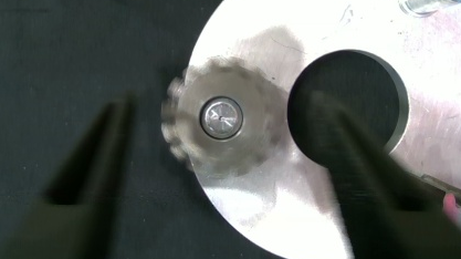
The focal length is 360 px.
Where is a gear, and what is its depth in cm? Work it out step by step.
Pixel: (222, 154)
Endpoints: (194, 168), (247, 67)
Size in the image = √((247 - 194)² + (168 - 67)²) = 114 px
Actual size ≈ 3.9 cm
Distance = focal length × actual size / size in the image = 360 × 3.9 / 114 = 12.3 cm
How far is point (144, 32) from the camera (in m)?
0.153
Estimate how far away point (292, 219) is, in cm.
15.3
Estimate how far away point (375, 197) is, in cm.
8.3
